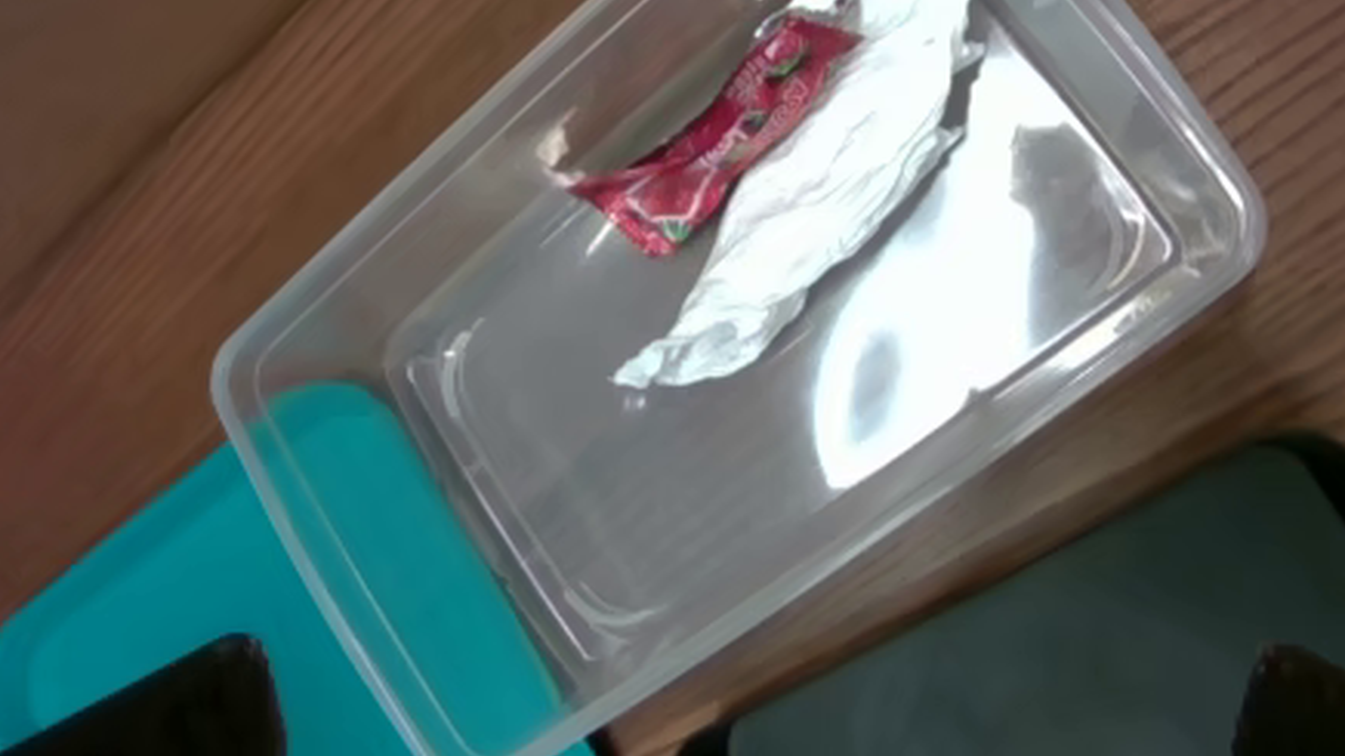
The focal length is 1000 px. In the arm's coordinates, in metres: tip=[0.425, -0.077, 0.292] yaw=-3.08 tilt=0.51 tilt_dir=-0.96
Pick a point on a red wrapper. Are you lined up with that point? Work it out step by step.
Red wrapper: pixel (661, 195)
Spot straight below the gripper: (975, 417)
Gap right in the picture ≈ -0.117 m
Gap up in the picture ≈ 0.084 m
Picture right, in the arm's axes = (cos(yaw), sin(yaw)) = (cos(-3.08), sin(-3.08)) = (-0.998, -0.062)
Picture up, in the arm's axes = (-sin(yaw), cos(yaw)) = (0.062, -0.998)
Move = gap right × picture right + gap up × picture up = -0.117 × (-0.998, -0.062) + 0.084 × (0.062, -0.998) = (0.122, -0.077) m
New position = tip + move = (0.425, -0.077) + (0.122, -0.077) = (0.547, -0.154) m
Distance to move = √(0.122² + (-0.077)²) = 0.144 m
Lined up (within 0.02 m)? 0.144 ≥ 0.02, so no
